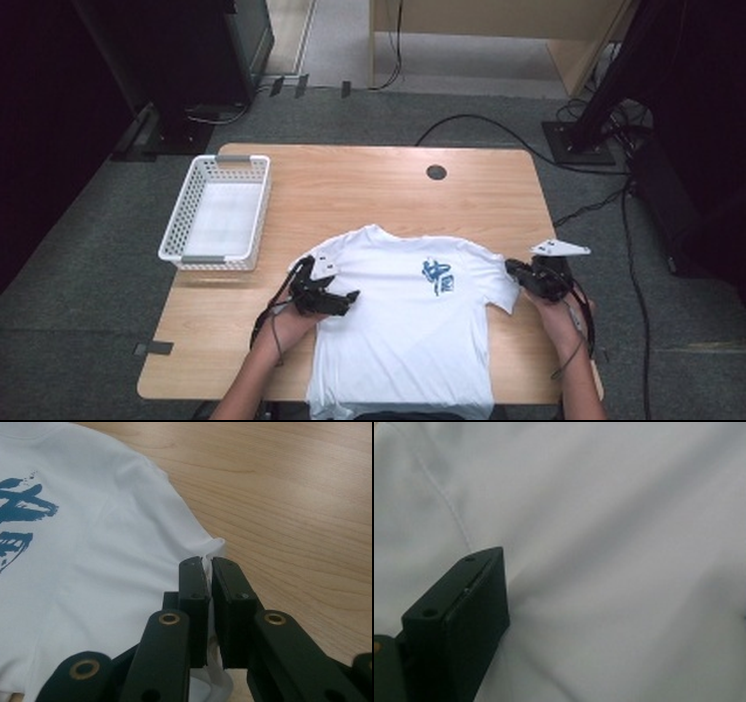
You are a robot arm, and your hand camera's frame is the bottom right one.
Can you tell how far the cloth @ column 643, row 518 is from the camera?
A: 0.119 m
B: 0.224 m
A

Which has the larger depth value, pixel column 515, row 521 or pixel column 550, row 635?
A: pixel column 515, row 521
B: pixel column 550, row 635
A

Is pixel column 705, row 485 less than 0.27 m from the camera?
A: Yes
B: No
A

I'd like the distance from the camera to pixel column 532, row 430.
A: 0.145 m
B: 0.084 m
A

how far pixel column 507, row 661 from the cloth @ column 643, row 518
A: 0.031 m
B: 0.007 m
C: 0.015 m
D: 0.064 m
D

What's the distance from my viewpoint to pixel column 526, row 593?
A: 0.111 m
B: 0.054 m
A

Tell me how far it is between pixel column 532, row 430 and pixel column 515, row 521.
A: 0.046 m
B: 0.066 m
A

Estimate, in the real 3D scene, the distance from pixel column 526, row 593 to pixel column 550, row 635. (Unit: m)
0.016 m

